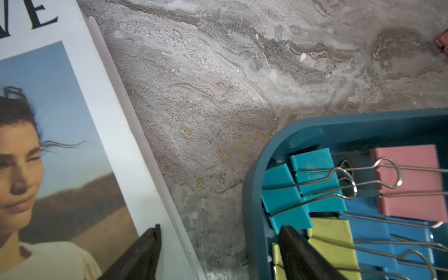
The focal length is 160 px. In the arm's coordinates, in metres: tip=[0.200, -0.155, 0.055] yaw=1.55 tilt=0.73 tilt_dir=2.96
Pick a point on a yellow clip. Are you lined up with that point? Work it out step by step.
Yellow clip: at (332, 237)
Spot straight below the gripper: (214, 214)
Error right in the picture ≈ 0.094 m
Error up in the picture ≈ -0.016 m
Picture right, in the arm's axes = (cos(yaw), sin(yaw)) = (cos(1.55), sin(1.55)) = (0.021, 1.000)
Picture up, in the arm's axes = (-sin(yaw), cos(yaw)) = (-1.000, 0.021)
Move = error right · picture right + error up · picture up = 0.094 · (0.021, 1.000) + (-0.016) · (-1.000, 0.021) = (0.018, 0.094) m
Goal = tip + move = (0.200, -0.155) + (0.018, 0.094) = (0.218, -0.061) m
Distance to move = √(0.018² + 0.094²) = 0.096 m
Lined up (within 0.02 m)? 0.096 ≥ 0.02, so no
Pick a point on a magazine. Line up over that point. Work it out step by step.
Magazine: at (60, 121)
Spot straight below the gripper: (214, 214)
Error right in the picture ≈ -0.102 m
Error up in the picture ≈ 0.061 m
Picture right, in the arm's axes = (cos(yaw), sin(yaw)) = (cos(1.55), sin(1.55)) = (0.021, 1.000)
Picture up, in the arm's axes = (-sin(yaw), cos(yaw)) = (-1.000, 0.021)
Move = error right · picture right + error up · picture up = -0.102 · (0.021, 1.000) + 0.061 · (-1.000, 0.021) = (-0.063, -0.101) m
Goal = tip + move = (0.200, -0.155) + (-0.063, -0.101) = (0.137, -0.256) m
Distance to move = √((-0.063)² + (-0.101)²) = 0.119 m
Already lined up (within 0.02 m)? 0.119 ≥ 0.02, so no
